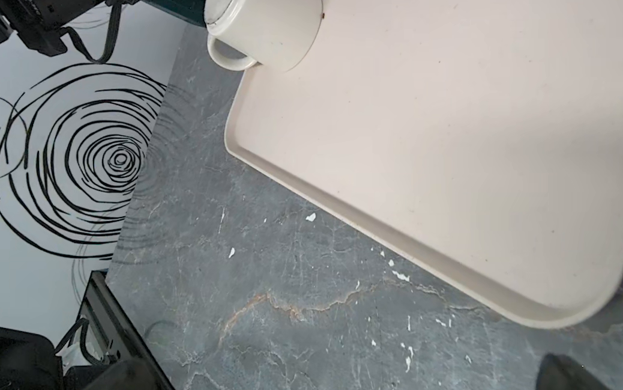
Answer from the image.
[INFO] range to the point at 24,172: 669 mm
[INFO] proximity winner the point at 540,42 vs the point at 296,306: the point at 540,42
[INFO] the point at 233,284 depth: 389 mm
[INFO] depth of the point at 261,268: 360 mm
